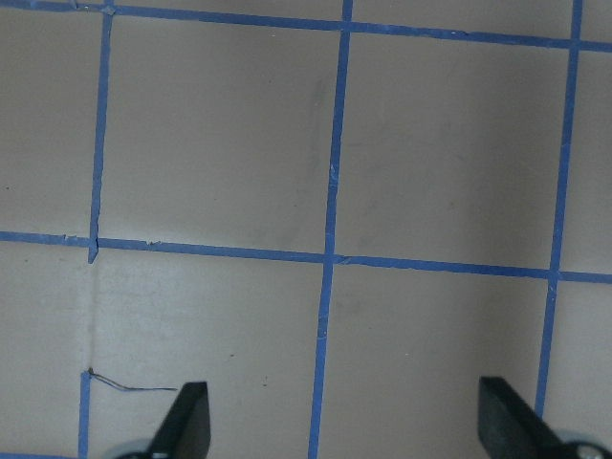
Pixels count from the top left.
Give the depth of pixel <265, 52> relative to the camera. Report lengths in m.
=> 0.456 metres
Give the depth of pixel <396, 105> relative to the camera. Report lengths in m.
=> 0.459 metres
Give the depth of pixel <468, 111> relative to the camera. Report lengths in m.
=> 0.460 metres
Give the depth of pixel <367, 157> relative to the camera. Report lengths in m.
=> 0.462 metres
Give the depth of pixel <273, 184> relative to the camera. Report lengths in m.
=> 0.462 metres
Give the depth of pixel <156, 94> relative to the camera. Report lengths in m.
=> 0.457 metres
